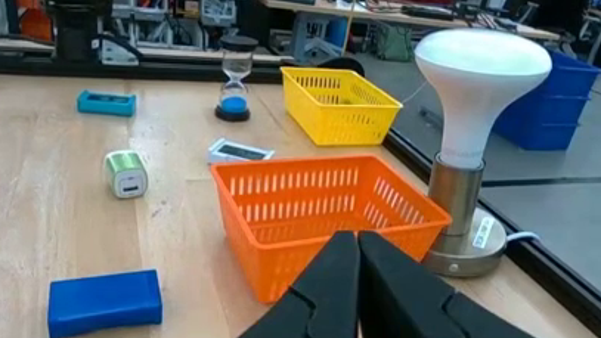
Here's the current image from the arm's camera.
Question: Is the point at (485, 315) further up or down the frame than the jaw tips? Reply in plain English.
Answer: The point at (485, 315) is further down in the frame.

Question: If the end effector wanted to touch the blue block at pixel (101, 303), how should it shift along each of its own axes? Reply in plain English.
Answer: It needs 128 millimetres left, 115 millimetres down and 134 millimetres forward.

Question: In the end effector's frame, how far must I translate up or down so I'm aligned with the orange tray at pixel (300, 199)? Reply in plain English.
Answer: The TCP, moving up or down in the gripper's own frame to center on the orange tray at pixel (300, 199), needs to go 111 millimetres down.

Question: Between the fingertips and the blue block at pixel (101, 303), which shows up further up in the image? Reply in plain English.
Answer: The fingertips are further up in the image.

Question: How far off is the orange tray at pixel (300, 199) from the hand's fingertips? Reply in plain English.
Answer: Estimated at 293 millimetres.

